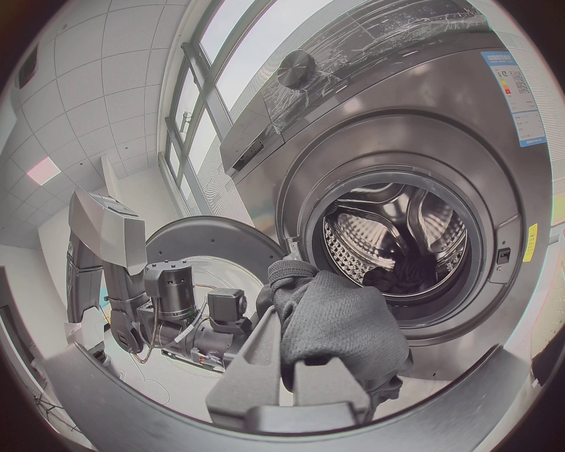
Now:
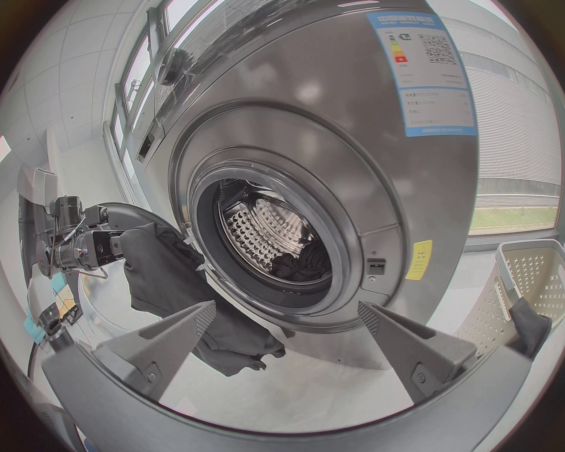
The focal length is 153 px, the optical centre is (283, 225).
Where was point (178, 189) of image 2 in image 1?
[288, 201]
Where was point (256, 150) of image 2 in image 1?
[410, 154]
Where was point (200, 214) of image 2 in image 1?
[315, 226]
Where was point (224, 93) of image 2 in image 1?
[377, 99]
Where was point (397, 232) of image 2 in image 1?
[519, 220]
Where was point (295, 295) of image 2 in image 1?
[405, 307]
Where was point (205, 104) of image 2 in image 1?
[352, 109]
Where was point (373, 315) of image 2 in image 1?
on the gripper
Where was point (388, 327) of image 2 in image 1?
on the gripper
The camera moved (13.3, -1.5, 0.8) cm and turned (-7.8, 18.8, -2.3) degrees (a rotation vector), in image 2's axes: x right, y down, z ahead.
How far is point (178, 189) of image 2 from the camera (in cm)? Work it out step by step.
Match in image 1: (288, 201)
Lens distortion: too large to triangulate
Estimated depth ≈ 26.7 cm
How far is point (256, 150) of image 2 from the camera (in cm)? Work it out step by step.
Match in image 1: (410, 154)
Lens distortion: too large to triangulate
Estimated depth ≈ 15.7 cm
